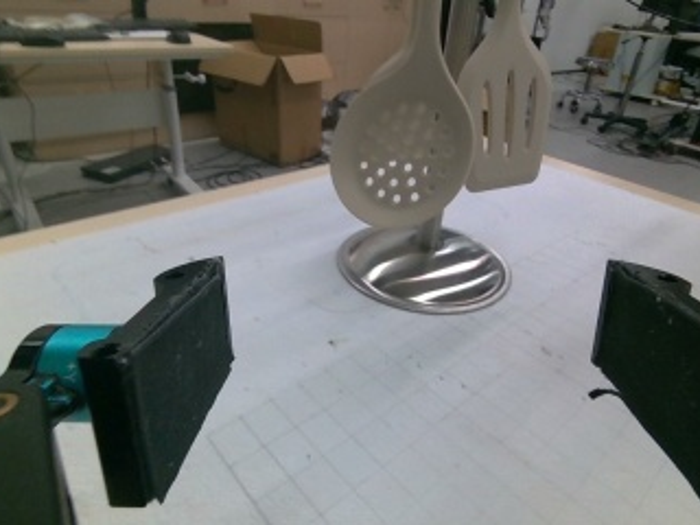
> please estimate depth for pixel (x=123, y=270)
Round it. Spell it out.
Thirty-eight centimetres.
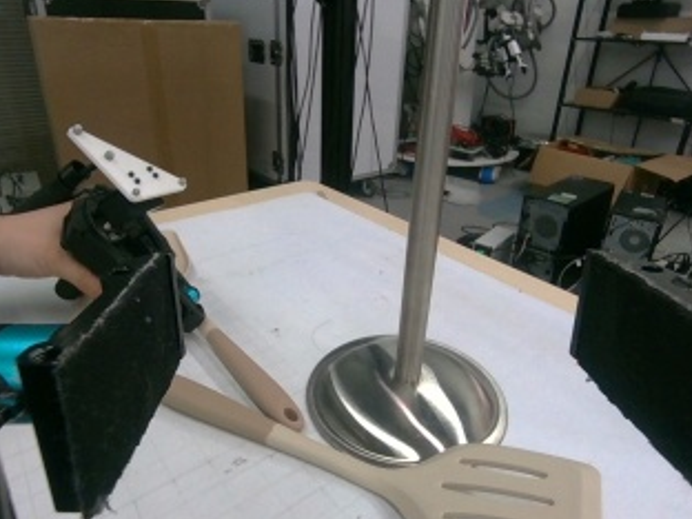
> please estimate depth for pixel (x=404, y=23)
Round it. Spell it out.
Two hundred thirty-seven centimetres.
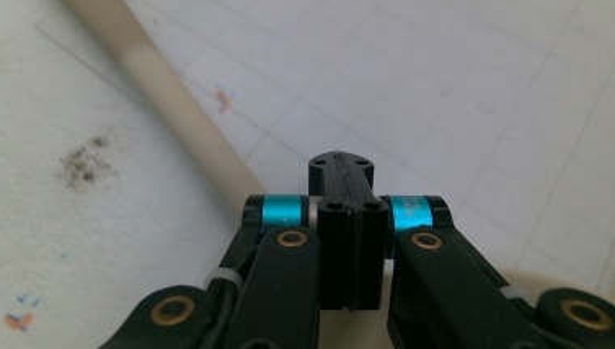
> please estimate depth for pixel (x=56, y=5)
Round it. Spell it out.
Sixteen centimetres.
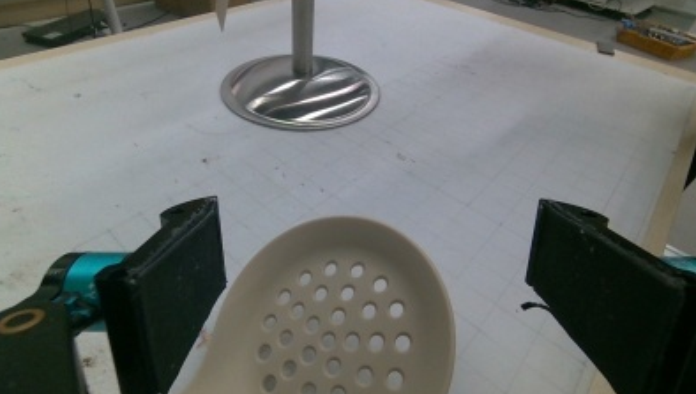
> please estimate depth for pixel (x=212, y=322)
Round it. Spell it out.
Nineteen centimetres.
